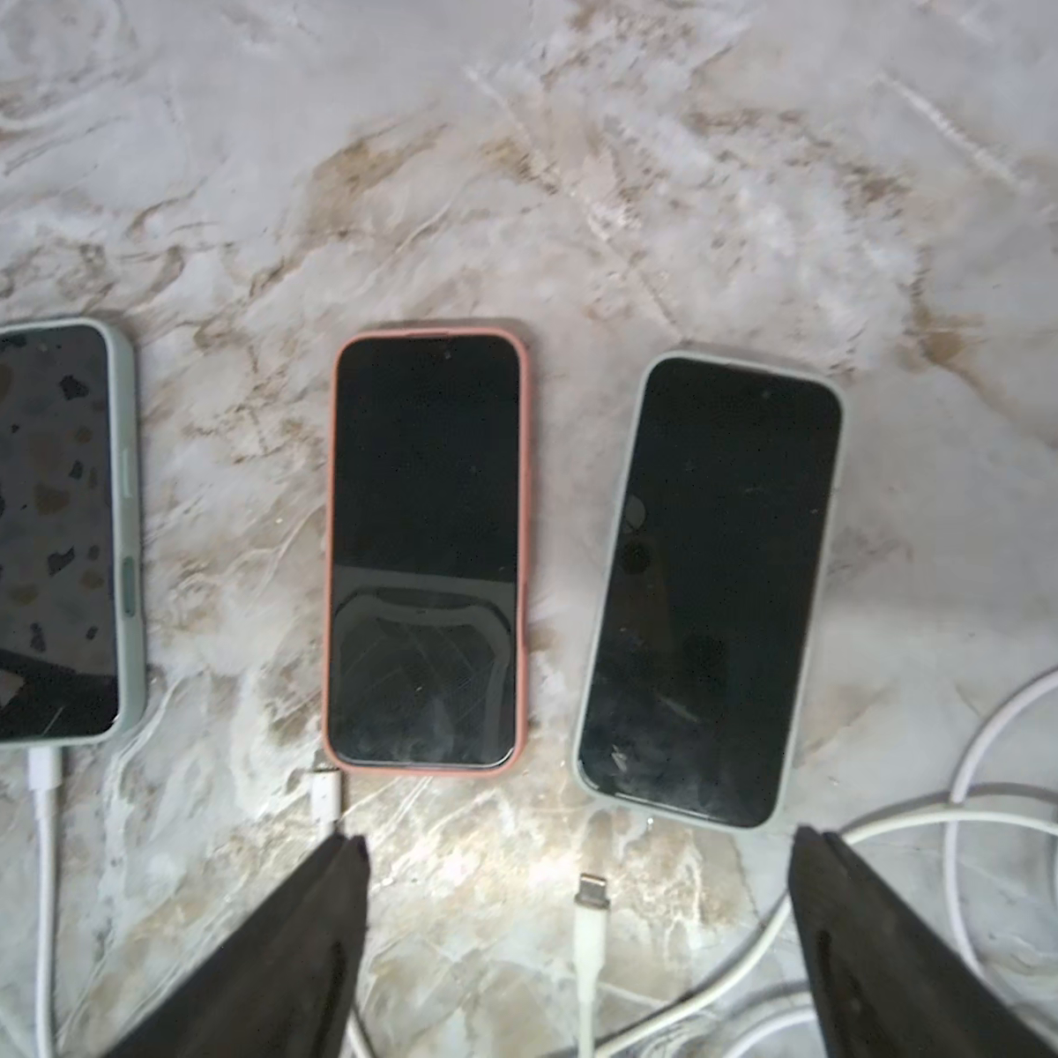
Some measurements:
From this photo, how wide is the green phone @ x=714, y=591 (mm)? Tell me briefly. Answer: The green phone @ x=714, y=591 measures 70 millimetres across.
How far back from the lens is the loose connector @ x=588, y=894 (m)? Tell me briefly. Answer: In this image, the depth of the loose connector @ x=588, y=894 is roughly 0.207 metres.
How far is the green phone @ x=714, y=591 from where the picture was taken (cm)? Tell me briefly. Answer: Seen from the camera, the green phone @ x=714, y=591 lies at a depth of 20.4 centimetres.
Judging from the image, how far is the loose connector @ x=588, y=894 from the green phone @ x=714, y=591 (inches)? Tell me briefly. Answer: From the loose connector @ x=588, y=894 to the green phone @ x=714, y=591 it is 4.3 inches.
